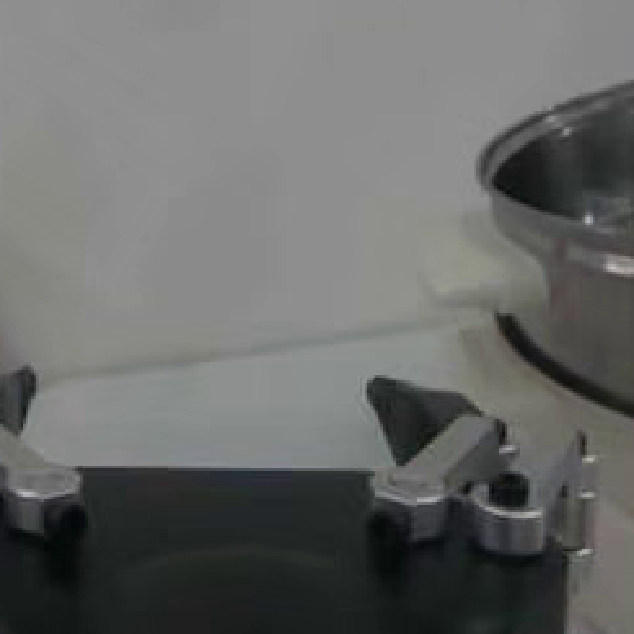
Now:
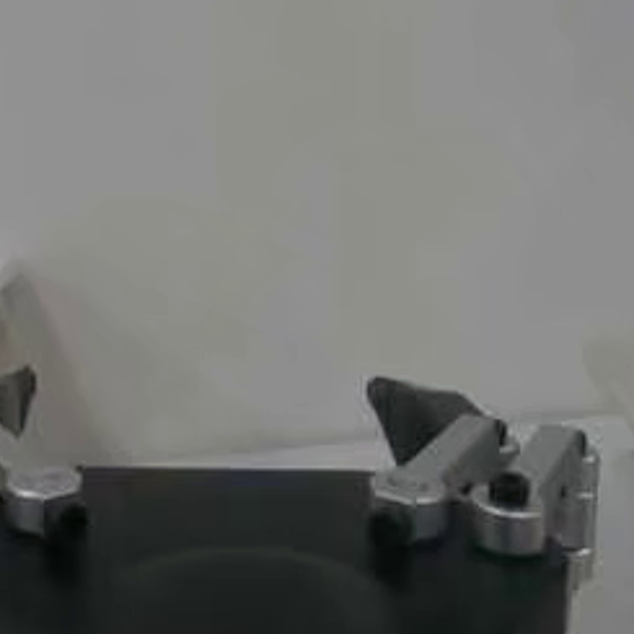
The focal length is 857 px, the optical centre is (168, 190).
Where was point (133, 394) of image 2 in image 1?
[45, 316]
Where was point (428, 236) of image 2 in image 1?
[313, 156]
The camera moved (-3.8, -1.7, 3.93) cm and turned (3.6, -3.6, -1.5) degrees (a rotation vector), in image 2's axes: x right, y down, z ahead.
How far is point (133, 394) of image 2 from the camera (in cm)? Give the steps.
Same point in image 1: (45, 316)
Lens distortion: small
Without the rotation = (45, 316) rotated by (-3.6, 3.6, 1.5) degrees = (95, 368)
Parallax in x = 95 − 133 = -38 px
Pixels from centre = 95 − 168 = -73 px
Depth = (focal length × move right − pixels from centre × move ahead) / parallax = (857 × (-3.8) − (-73) × 3.93) / (-38) = (-3256.6 − (-286.89)) / (-38) = -2969.71 / (-38) = 78.2 cm
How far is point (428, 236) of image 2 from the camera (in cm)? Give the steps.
Same point in image 1: (313, 156)
Lens distortion: small
Without the rotation = (313, 156) rotated by (-3.6, 3.6, 1.5) degrees = (369, 214)
Parallax in x = 369 − 428 = -59 px
Pixels from centre = 369 − 168 = 201 px
Depth = (focal length × move right − pixels from centre × move ahead) / parallax = (857 × (-3.8) − 201 × 3.93) / (-59) = (-3256.6 − 789.93) / (-59) = -4046.53 / (-59) = 68.6 cm
